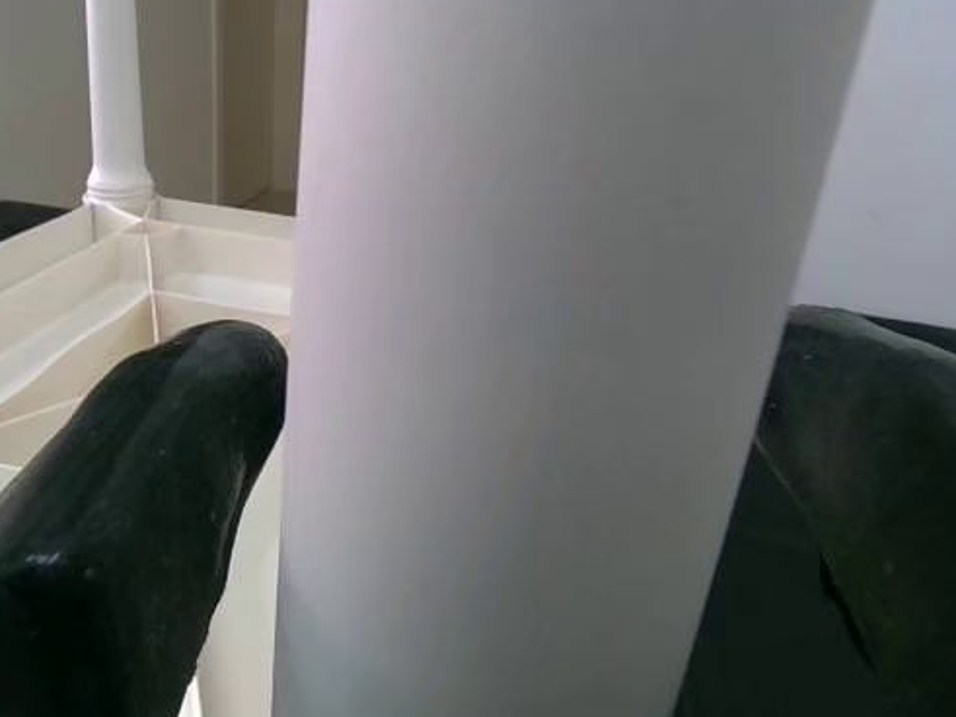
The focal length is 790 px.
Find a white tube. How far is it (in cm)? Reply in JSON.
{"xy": [587, 20], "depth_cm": 5.5}
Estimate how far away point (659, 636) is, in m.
0.071
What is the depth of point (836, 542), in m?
0.074
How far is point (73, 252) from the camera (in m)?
0.522
